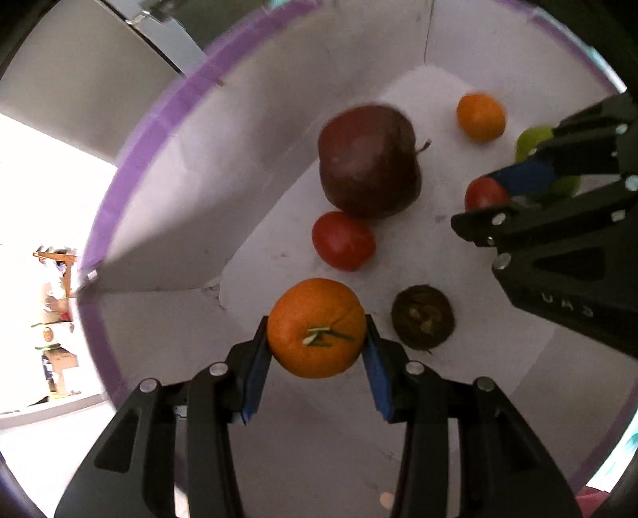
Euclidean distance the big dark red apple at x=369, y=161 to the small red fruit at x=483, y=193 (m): 0.062
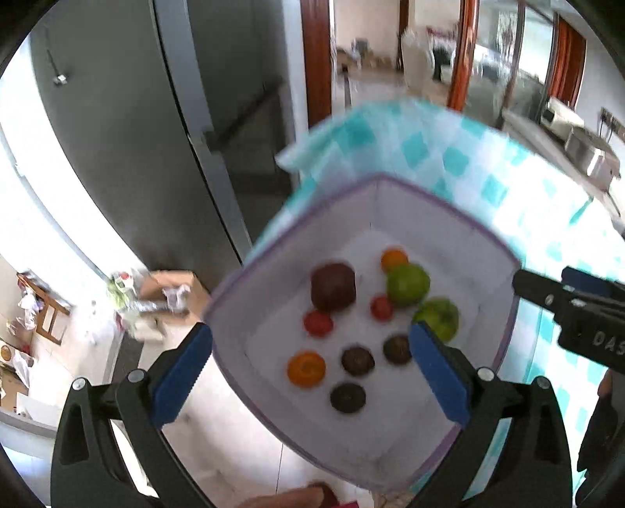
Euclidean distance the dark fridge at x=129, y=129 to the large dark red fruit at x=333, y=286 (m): 0.570
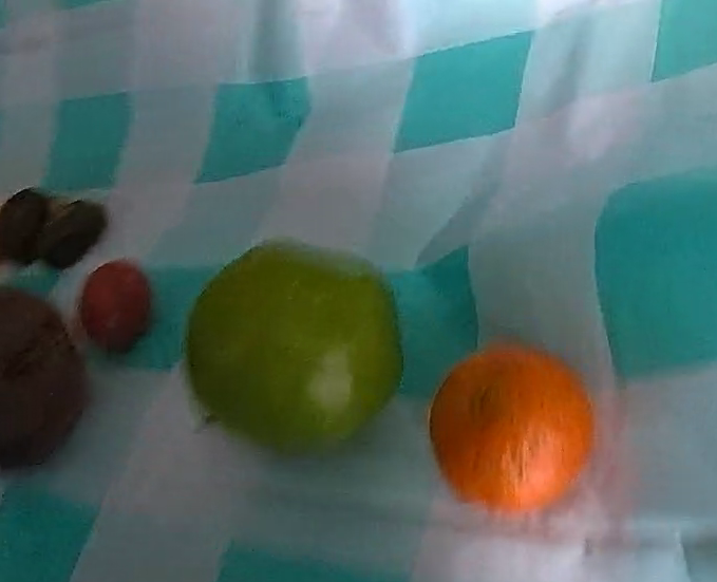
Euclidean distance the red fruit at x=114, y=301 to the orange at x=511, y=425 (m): 0.164
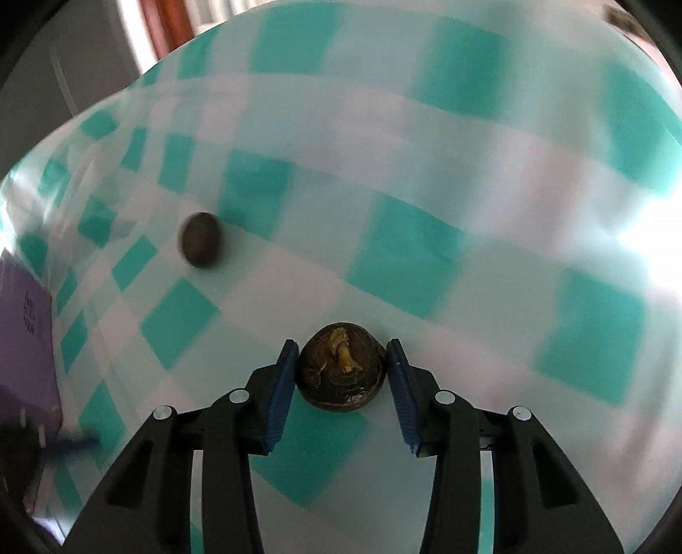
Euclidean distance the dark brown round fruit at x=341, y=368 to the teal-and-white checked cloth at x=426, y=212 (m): 0.088
